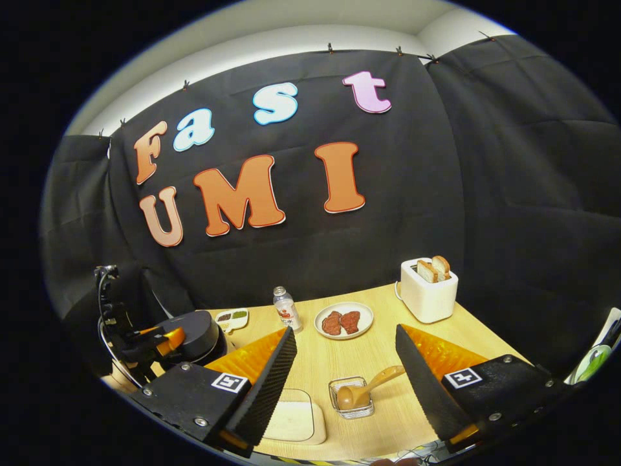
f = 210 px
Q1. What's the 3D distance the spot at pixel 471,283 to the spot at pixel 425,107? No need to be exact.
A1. 979 millimetres or so.

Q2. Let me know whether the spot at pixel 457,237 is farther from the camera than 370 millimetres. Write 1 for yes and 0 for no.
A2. 1

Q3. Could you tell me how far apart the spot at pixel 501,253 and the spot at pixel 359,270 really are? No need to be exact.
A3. Approximately 630 millimetres.

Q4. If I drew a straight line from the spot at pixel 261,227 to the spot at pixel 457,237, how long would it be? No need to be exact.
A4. Just about 897 millimetres.

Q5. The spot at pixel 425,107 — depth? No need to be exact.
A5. Looks like 656 millimetres.

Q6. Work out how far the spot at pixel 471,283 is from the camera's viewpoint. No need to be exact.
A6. Looks like 739 millimetres.

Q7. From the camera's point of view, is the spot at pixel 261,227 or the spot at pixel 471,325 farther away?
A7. I think the spot at pixel 261,227.

